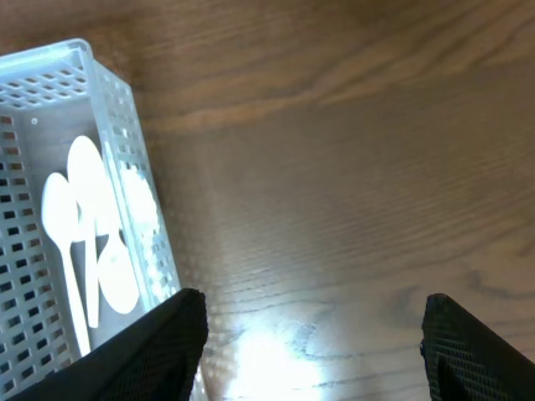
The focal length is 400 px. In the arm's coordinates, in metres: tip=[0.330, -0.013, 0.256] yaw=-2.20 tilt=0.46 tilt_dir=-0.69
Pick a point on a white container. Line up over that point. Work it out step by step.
White container: pixel (11, 104)
Spot straight below the gripper: (304, 224)
Gap right in the image ≈ -0.246 m
Gap up in the image ≈ 0.103 m
Image right, in the arm's axes = (cos(yaw), sin(yaw)) = (cos(-2.20), sin(-2.20)) = (-0.589, -0.808)
Image up, in the arm's axes = (-sin(yaw), cos(yaw)) = (0.808, -0.589)
Move = gap right * image right + gap up * image up = -0.246 * (-0.589, -0.808) + 0.103 * (0.808, -0.589) = (0.228, 0.138) m
Goal = tip + move = (0.330, -0.013) + (0.228, 0.138) = (0.558, 0.125) m
Length of the move = sqrt(0.228^2 + 0.138^2) = 0.267 m
Lined up already (within 0.02 m)? 0.267 >= 0.02, so no
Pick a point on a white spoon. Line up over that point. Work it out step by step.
White spoon: pixel (58, 204)
Spot straight below the gripper: (304, 224)
Gap right in the image ≈ -0.215 m
Gap up in the image ≈ 0.018 m
Image right, in the arm's axes = (cos(yaw), sin(yaw)) = (cos(-2.20), sin(-2.20)) = (-0.589, -0.808)
Image up, in the arm's axes = (-sin(yaw), cos(yaw)) = (0.808, -0.589)
Move = gap right * image right + gap up * image up = -0.215 * (-0.589, -0.808) + 0.018 * (0.808, -0.589) = (0.141, 0.163) m
Goal = tip + move = (0.330, -0.013) + (0.141, 0.163) = (0.471, 0.150) m
Length of the move = sqrt(0.141^2 + 0.163^2) = 0.216 m
Lined up already (within 0.02 m)? 0.216 >= 0.02, so no
